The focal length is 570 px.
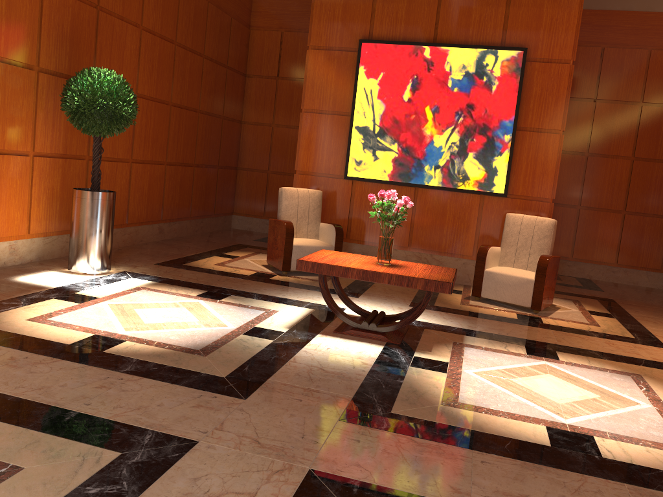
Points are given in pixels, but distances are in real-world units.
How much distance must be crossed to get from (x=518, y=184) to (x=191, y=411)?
5.15 metres

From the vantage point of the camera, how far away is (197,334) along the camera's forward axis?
13.1 ft

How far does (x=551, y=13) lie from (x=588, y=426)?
5.07 metres

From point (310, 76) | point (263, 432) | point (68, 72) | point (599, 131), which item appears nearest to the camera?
point (263, 432)

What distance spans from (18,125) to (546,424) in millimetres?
4999

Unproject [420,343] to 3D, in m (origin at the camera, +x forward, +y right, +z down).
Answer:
(4.36, 0.68, 0.89)

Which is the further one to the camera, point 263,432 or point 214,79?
point 214,79

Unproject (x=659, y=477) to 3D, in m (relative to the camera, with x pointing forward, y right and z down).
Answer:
(2.63, 1.50, 1.16)

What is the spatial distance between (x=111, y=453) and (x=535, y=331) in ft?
12.8

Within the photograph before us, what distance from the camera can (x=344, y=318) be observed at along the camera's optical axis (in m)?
4.41

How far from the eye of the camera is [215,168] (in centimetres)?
923

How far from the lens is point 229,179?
386 inches

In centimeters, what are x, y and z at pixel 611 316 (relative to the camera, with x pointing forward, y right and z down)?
(615, 300, 97)

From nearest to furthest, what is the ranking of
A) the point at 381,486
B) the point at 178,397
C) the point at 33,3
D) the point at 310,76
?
1. the point at 381,486
2. the point at 178,397
3. the point at 33,3
4. the point at 310,76

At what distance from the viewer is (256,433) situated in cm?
263

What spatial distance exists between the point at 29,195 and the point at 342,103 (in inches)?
147

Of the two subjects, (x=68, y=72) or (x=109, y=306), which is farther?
(x=68, y=72)

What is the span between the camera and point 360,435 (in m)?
2.73

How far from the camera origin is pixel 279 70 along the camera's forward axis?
32.0 ft

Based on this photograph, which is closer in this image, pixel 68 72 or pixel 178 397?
pixel 178 397

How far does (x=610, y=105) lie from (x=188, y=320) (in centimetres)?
711

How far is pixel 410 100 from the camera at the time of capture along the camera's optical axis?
7.00 metres

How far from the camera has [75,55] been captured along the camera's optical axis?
19.2 ft
